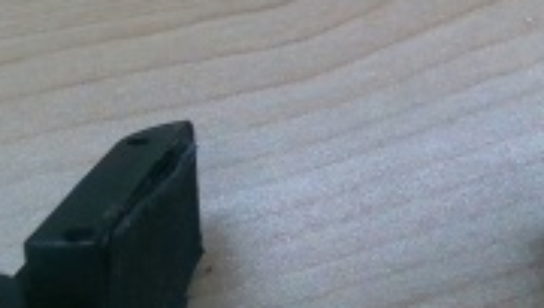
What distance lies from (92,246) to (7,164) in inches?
2.50

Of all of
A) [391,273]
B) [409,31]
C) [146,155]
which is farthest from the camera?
[409,31]

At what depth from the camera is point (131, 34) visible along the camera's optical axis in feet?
0.432

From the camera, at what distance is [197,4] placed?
13.4cm

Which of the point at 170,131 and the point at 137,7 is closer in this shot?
the point at 170,131

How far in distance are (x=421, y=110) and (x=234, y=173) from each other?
36mm

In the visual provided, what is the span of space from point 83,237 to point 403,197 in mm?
61

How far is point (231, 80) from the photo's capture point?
12.5cm

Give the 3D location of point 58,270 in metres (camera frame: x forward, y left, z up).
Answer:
(0.065, 0.020, -0.011)

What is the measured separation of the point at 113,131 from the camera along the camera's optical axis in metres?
0.122

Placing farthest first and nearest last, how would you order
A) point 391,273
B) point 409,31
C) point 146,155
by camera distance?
point 409,31, point 391,273, point 146,155

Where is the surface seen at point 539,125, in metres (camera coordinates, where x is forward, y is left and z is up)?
(0.115, -0.049, 0.005)

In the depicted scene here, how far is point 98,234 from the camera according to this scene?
65mm

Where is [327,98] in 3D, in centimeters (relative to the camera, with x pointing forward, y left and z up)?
(12.1, -1.1, 1.0)

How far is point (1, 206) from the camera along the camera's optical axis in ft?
0.381

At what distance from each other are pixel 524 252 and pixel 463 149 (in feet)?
0.068

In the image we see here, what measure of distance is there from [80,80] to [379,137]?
0.057 meters

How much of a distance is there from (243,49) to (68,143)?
0.036 meters

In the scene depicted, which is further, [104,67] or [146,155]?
[104,67]

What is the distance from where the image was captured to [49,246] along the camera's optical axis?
64 millimetres

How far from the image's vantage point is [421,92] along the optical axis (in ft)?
0.395

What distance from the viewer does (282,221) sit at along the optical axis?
0.362 feet
